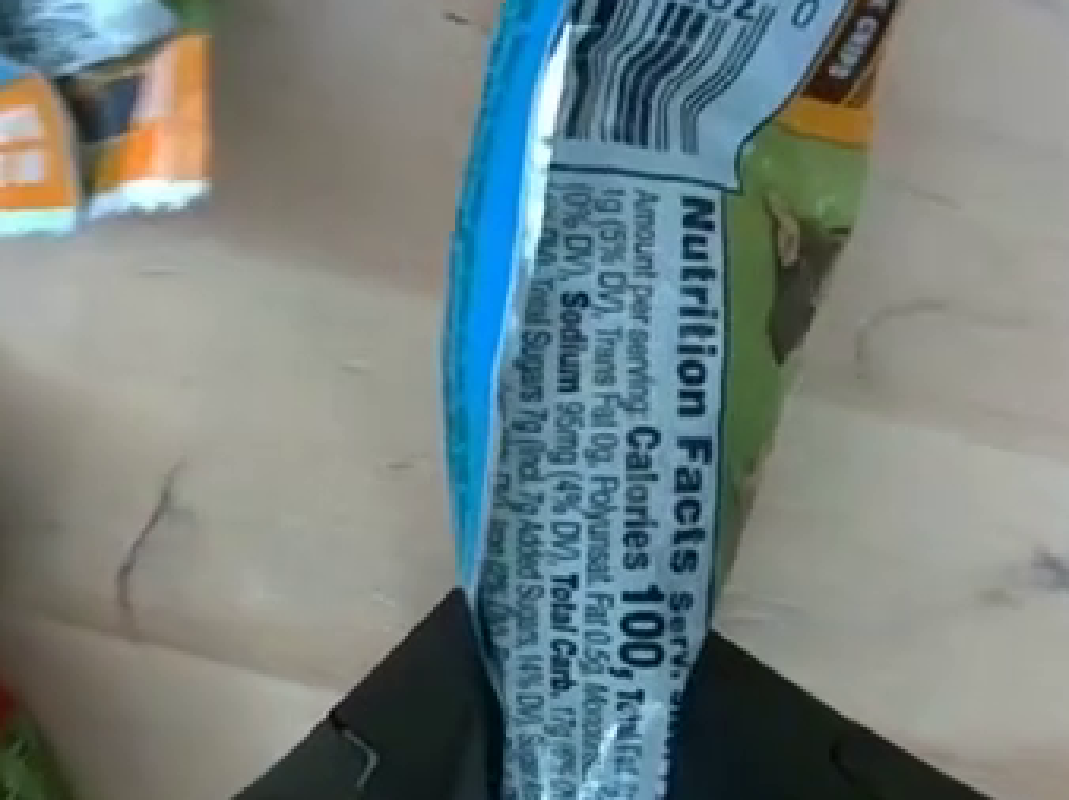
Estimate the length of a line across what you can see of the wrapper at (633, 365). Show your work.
Real size ≈ 2.6 cm
Endpoints: (451, 314), (780, 406)
Size in the image = √((780 - 451)² + (406 - 314)²) = 342 px
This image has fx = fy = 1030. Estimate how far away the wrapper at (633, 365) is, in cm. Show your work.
Depth = focal length × real size / size in the image = 1030 × 2.6 / 342 = 7.8 cm
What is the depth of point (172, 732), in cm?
11.7
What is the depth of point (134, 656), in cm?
11.5
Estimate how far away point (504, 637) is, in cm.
8.1
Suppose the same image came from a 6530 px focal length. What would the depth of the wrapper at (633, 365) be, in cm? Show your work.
Depth = focal length × real size / size in the image = 6530 × 2.6 / 342 = 49.6 cm
